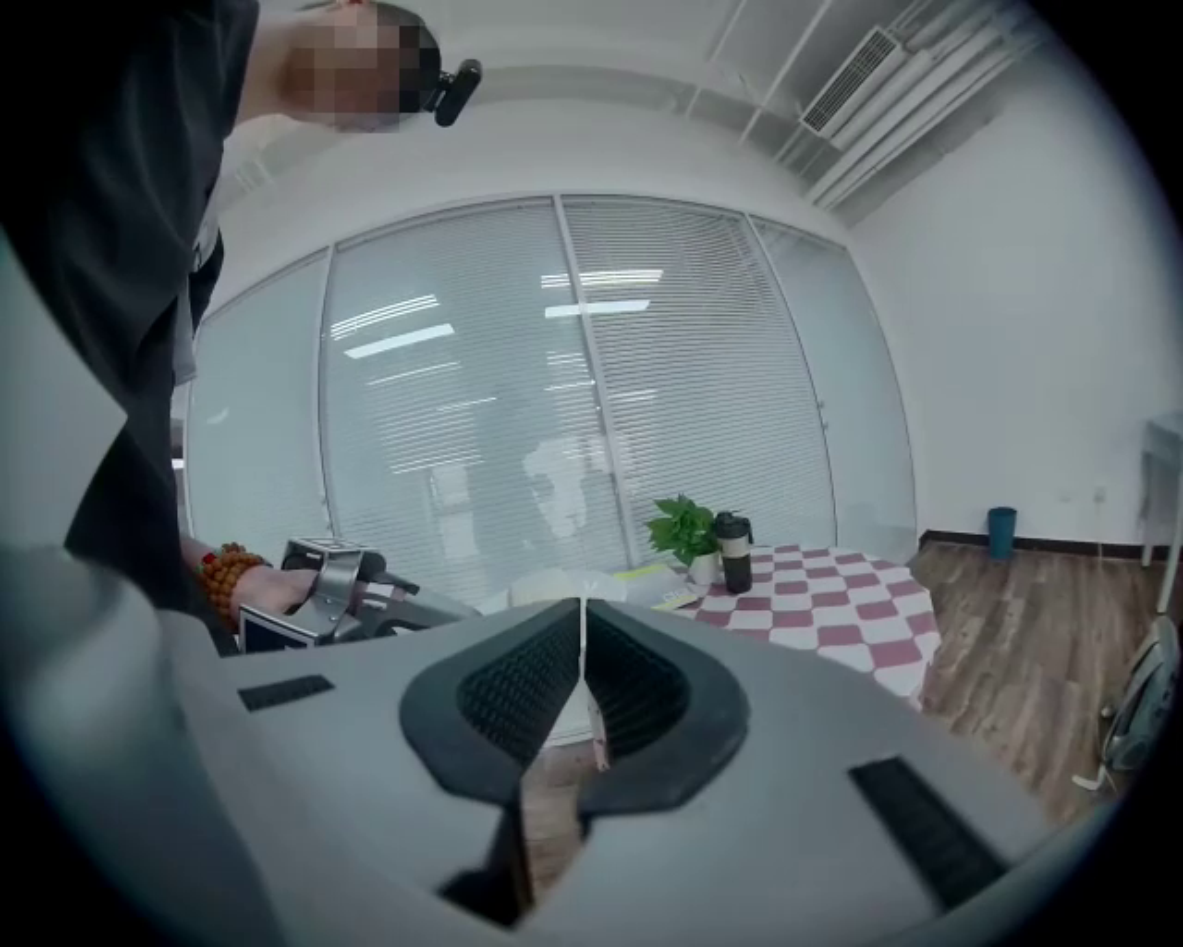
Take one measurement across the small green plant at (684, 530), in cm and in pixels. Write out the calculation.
True span ≈ 14.7 cm
Opposite edges: (673, 554), (696, 506)
Span in the image = √((696 − 673)² + (554 − 506)²) = 53 px
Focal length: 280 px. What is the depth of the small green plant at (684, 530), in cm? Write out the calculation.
Depth = focal length × true span / span in the image = 280 × 14.7 / 53 = 77.7 cm
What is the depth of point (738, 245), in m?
1.156
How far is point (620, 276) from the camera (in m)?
1.039
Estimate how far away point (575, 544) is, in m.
0.964
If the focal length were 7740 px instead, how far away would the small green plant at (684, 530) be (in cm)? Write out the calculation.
Depth = focal length × true span / span in the image = 7740 × 14.7 / 53 = 2146.8 cm
